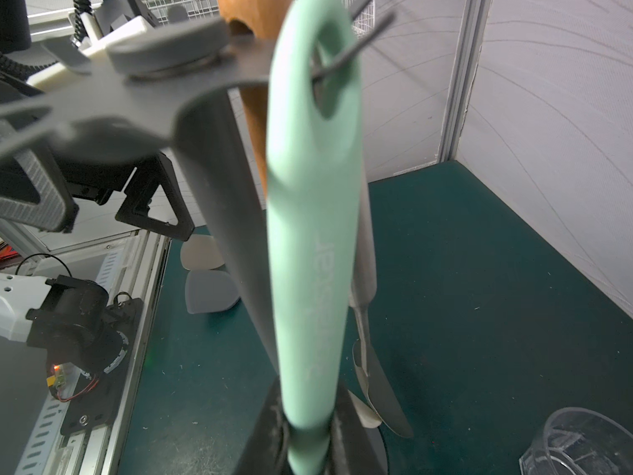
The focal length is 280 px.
When pixel 124,359 and pixel 572,415 are compared by distance to the camera, the closer is pixel 572,415.
Pixel 572,415 and pixel 624,125 sit about 358 mm from each other.
Pixel 76,467 lies at roughly 357 mm from the camera.
In terms of distance to the camera, between pixel 530,173 and pixel 624,125 the larger belongs to pixel 530,173.
The depth of pixel 504,337 is 429 mm.
